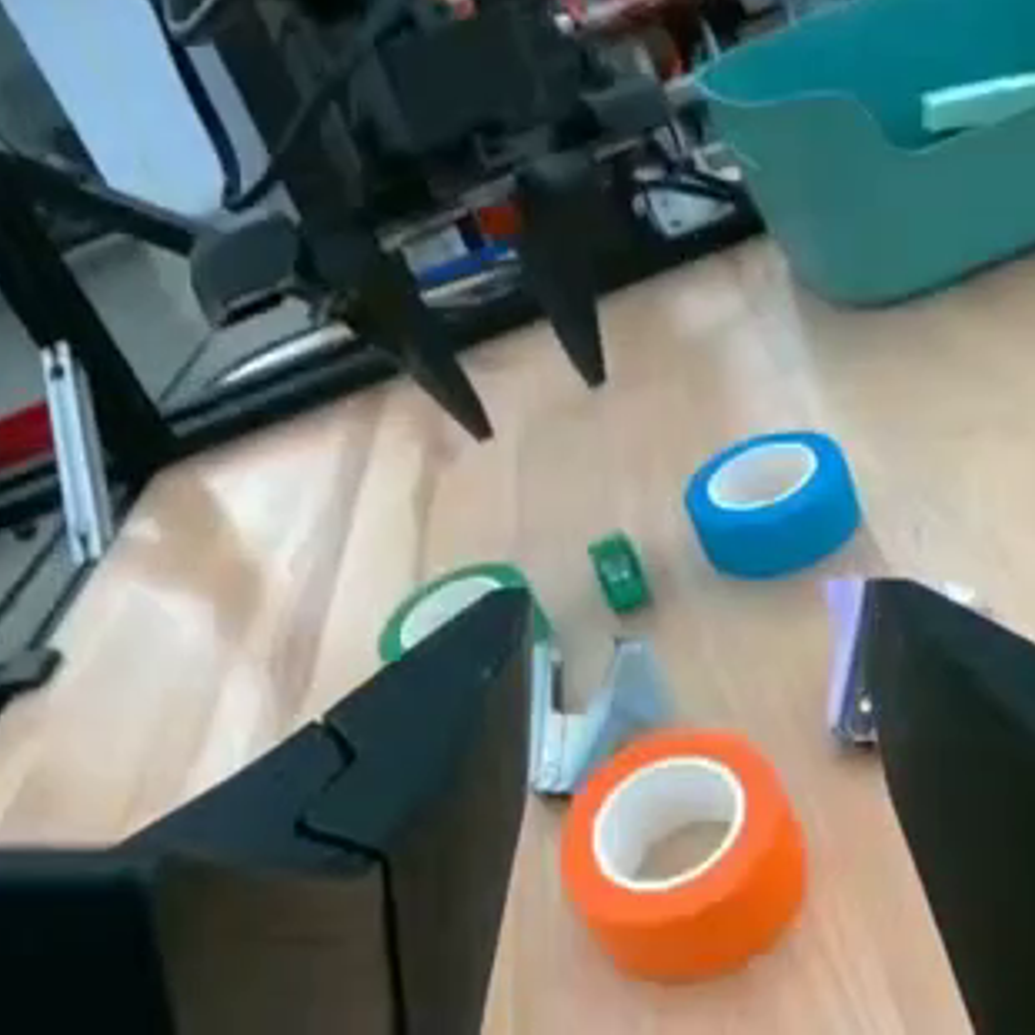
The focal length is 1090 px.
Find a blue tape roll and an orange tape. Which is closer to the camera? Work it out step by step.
Blue tape roll: pixel (769, 499), depth ≈ 42.7 cm
Orange tape: pixel (679, 923), depth ≈ 25.8 cm
Compare the depths: 25.8 < 42.7
Closer: orange tape
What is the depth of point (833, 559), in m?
0.393
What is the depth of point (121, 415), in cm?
74.0
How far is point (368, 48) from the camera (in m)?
0.347
